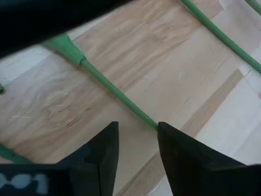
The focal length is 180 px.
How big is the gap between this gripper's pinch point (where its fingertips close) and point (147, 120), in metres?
0.010

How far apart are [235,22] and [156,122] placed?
0.363 ft

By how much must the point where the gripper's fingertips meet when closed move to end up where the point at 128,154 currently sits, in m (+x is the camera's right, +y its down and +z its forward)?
(-0.007, 0.016, 0.001)

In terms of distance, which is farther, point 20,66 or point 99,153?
point 20,66

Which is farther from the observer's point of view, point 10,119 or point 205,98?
point 205,98

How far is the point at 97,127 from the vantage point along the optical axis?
107 millimetres

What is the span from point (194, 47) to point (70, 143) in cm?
11.1

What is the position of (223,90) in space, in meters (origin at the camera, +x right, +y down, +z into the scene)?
(0.072, -0.006, 0.139)

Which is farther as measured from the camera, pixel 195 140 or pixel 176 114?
pixel 176 114

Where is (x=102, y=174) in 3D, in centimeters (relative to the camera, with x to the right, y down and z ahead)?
(-1.0, 2.8, 6.4)

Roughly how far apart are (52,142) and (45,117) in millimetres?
15

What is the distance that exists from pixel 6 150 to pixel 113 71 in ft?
0.247

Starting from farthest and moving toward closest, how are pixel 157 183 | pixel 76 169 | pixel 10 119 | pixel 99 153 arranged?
pixel 157 183
pixel 10 119
pixel 99 153
pixel 76 169

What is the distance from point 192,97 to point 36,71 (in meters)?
0.105

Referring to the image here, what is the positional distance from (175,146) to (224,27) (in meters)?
0.119

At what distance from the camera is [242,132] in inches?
5.49

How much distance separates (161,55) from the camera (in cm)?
12.6

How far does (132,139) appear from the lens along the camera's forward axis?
11.3 cm

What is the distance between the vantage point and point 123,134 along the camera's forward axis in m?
0.111

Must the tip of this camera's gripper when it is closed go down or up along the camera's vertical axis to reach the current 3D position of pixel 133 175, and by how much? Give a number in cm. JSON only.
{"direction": "down", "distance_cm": 2.8}

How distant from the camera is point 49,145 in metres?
0.098

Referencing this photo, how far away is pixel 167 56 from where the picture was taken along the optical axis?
12.7 cm

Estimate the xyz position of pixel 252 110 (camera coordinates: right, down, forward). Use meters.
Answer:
(0.099, 0.010, 0.145)

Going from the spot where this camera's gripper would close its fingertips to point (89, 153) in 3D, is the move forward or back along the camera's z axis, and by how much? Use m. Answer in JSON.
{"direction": "back", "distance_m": 0.044}

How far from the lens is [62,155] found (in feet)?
0.327

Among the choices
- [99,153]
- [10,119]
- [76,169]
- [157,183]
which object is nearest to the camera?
[76,169]

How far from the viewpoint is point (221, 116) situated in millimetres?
135
